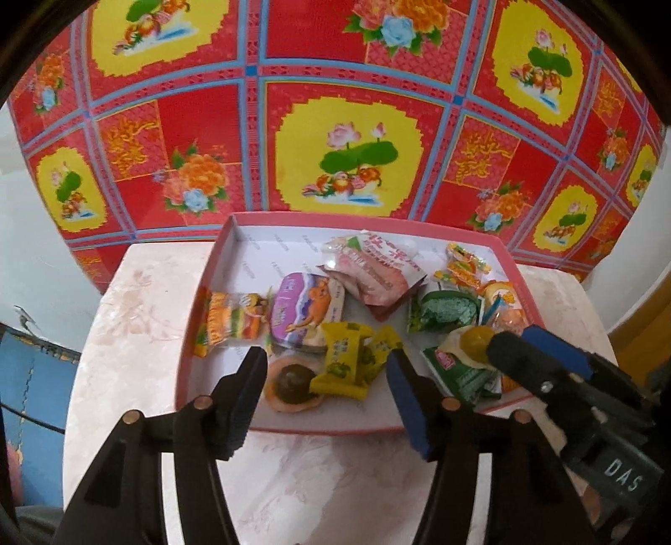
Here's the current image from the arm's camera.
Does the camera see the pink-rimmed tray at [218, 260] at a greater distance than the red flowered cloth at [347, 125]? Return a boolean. True
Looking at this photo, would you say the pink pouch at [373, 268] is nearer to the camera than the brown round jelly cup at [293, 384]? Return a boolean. False
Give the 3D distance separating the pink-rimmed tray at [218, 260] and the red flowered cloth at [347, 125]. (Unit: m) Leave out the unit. 0.143
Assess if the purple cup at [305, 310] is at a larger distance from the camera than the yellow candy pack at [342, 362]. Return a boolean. True
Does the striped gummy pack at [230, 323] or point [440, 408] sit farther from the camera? striped gummy pack at [230, 323]
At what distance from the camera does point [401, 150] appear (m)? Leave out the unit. 0.173
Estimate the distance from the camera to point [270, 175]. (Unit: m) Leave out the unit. 0.189
